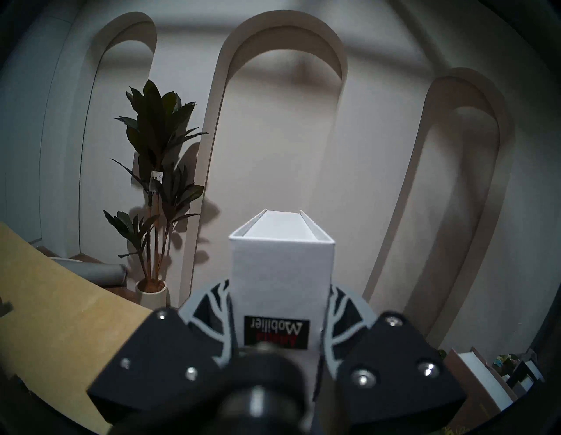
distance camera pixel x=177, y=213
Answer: 1423mm
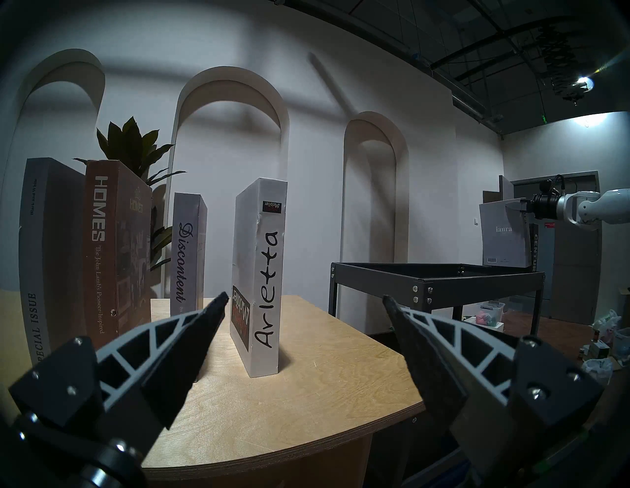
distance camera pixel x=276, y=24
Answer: 1705mm
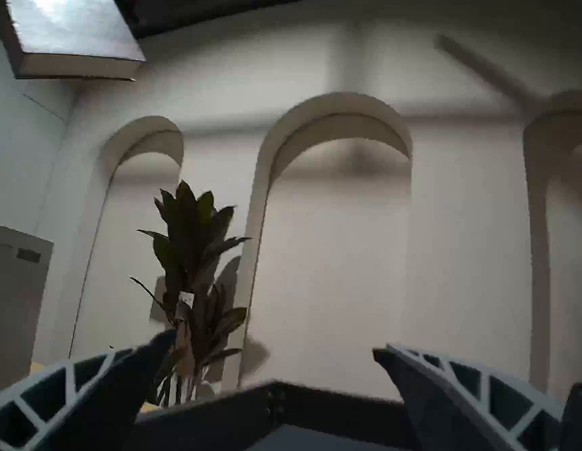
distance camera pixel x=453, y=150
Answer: 1507mm
